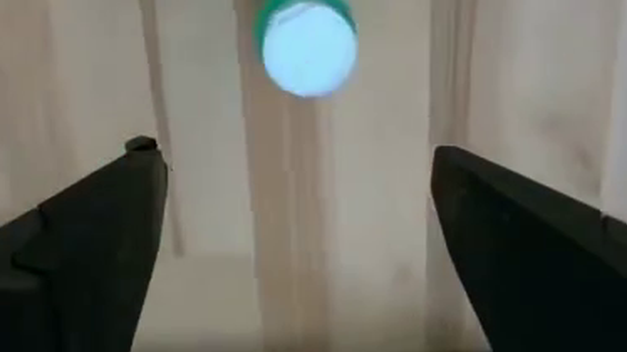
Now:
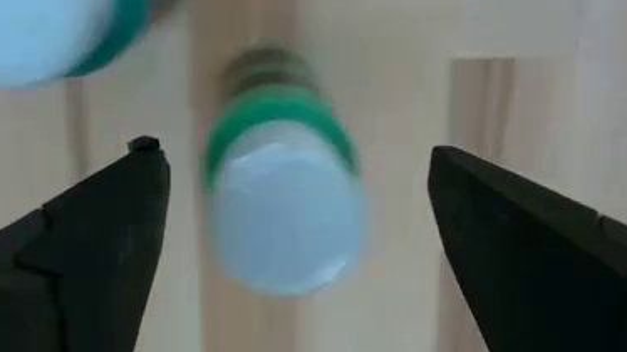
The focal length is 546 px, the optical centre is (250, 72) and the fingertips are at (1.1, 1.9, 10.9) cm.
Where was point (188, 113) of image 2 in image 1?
[234, 13]
